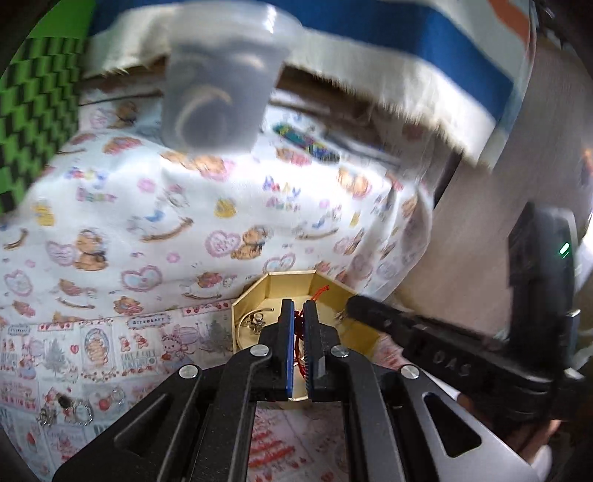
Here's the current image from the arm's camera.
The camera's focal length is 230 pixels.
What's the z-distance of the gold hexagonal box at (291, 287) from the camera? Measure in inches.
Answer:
9.2 inches
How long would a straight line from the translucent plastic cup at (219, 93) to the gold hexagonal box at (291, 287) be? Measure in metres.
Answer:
0.187 metres
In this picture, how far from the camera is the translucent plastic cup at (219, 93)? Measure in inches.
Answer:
4.3 inches
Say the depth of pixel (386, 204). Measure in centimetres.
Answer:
23.7 centimetres
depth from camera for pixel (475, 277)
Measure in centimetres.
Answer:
23.7 centimetres
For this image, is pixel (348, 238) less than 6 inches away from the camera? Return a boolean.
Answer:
false
